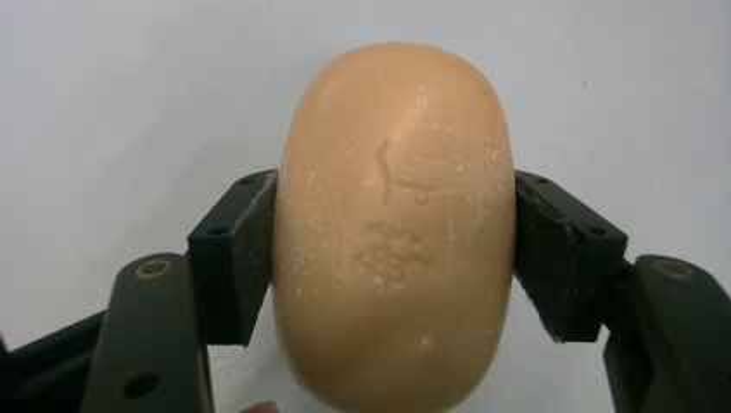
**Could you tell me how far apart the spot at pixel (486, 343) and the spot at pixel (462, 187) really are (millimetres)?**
Just about 36 millimeters.

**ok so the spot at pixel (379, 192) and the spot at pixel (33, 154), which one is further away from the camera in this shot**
The spot at pixel (33, 154).

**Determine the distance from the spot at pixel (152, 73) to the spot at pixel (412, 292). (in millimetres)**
My estimate is 152 millimeters.

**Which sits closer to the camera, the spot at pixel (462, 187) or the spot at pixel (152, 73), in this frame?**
The spot at pixel (462, 187) is the nearer one.

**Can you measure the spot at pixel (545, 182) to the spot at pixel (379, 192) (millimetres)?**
About 49 millimeters.

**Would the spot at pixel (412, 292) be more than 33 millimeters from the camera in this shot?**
Yes.

